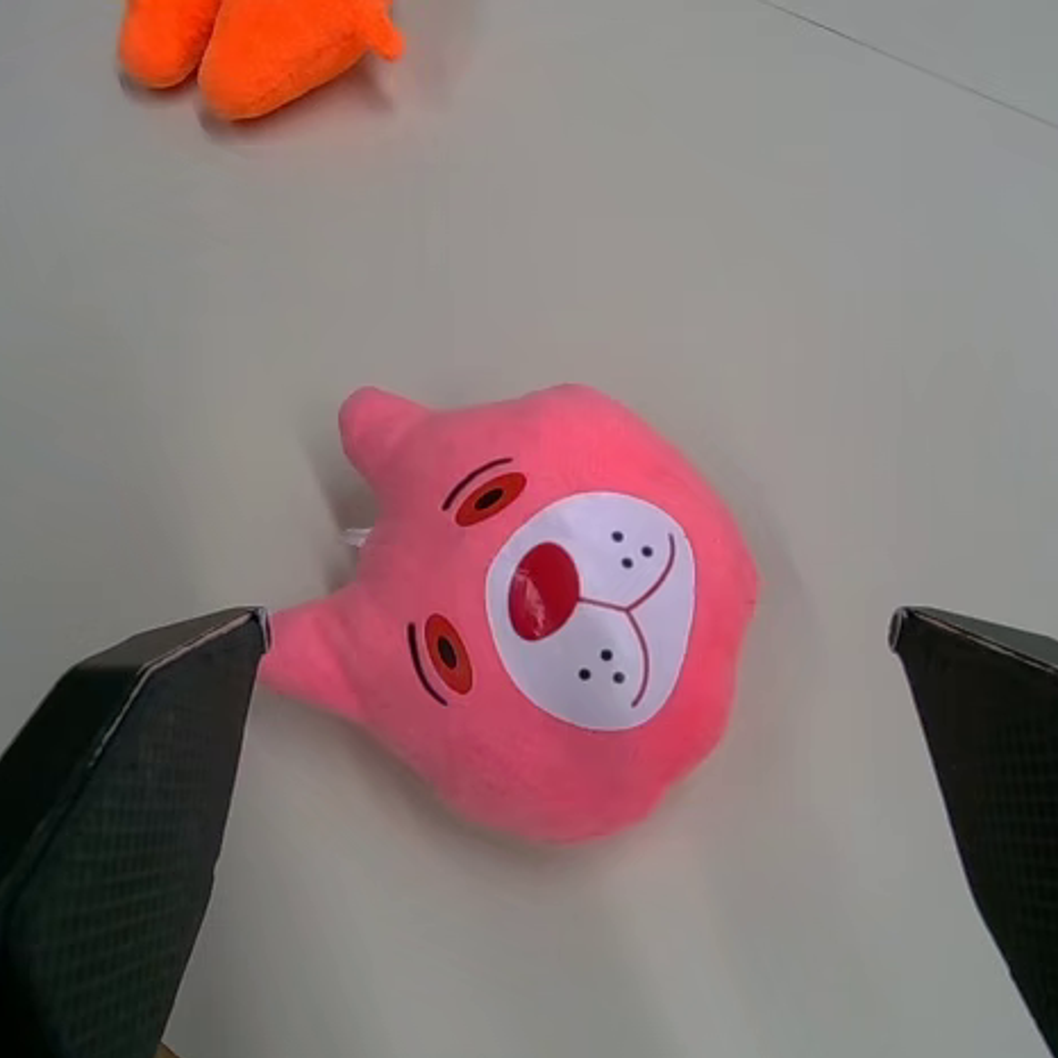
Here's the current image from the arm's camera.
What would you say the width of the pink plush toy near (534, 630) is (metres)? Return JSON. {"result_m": 0.085}
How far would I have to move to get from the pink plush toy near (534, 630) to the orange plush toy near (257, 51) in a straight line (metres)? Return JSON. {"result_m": 0.226}
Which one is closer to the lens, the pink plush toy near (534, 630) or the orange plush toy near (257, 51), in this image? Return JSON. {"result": "pink plush toy"}
